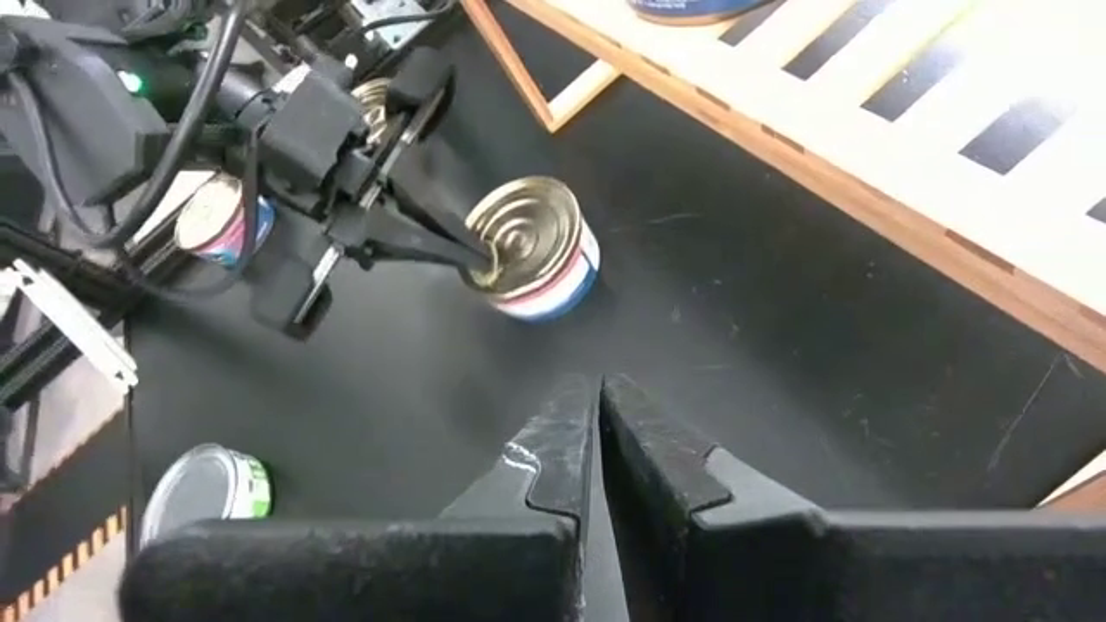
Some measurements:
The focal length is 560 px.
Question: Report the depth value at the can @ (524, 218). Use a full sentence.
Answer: The can @ (524, 218) sits 352 mm from the camera.

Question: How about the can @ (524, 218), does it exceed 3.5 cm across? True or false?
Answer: true

